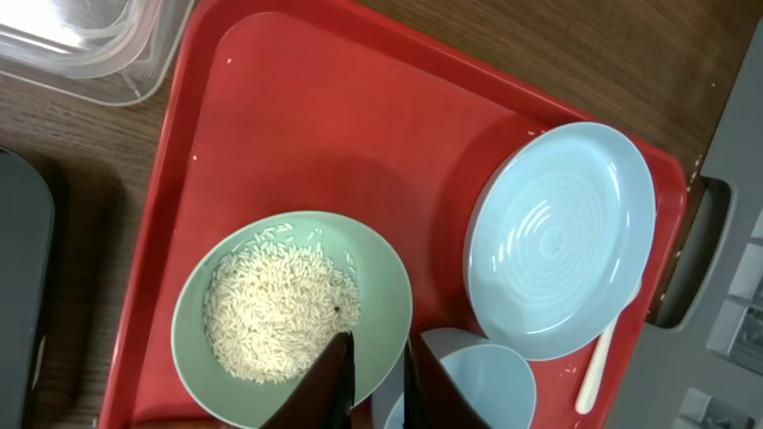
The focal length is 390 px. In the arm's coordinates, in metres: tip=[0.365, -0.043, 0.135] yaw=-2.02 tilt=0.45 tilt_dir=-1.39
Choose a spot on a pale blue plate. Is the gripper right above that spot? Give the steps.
Pale blue plate: at (563, 228)
Spot straight below the gripper: (292, 230)
Gap right in the image ≈ 0.214 m
Gap up in the image ≈ -0.017 m
Image right, in the arm's axes = (cos(yaw), sin(yaw)) = (cos(-2.02), sin(-2.02)) = (-0.434, -0.901)
Image up, in the arm's axes = (-sin(yaw), cos(yaw)) = (0.901, -0.434)
Move = gap right * image right + gap up * image up = 0.214 * (-0.434, -0.901) + (-0.017) * (0.901, -0.434) = (-0.108, -0.185) m
Target = tip + move = (0.365, -0.043) + (-0.108, -0.185) = (0.257, -0.228) m
Distance to move = sqrt((-0.108)^2 + (-0.185)^2) = 0.214 m
Lined up (within 0.02 m)? 0.214 >= 0.02, so no
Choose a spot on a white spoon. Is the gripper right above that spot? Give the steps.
White spoon: at (591, 381)
Spot straight below the gripper: (292, 230)
Gap right in the image ≈ 0.267 m
Gap up in the image ≈ -0.165 m
Image right, in the arm's axes = (cos(yaw), sin(yaw)) = (cos(-2.02), sin(-2.02)) = (-0.434, -0.901)
Image up, in the arm's axes = (-sin(yaw), cos(yaw)) = (0.901, -0.434)
Move = gap right * image right + gap up * image up = 0.267 * (-0.434, -0.901) + (-0.165) * (0.901, -0.434) = (-0.265, -0.169) m
Target = tip + move = (0.365, -0.043) + (-0.265, -0.169) = (0.100, -0.212) m
Distance to move = sqrt((-0.265)^2 + (-0.169)^2) = 0.314 m
Lined up (within 0.02 m)? 0.314 >= 0.02, so no
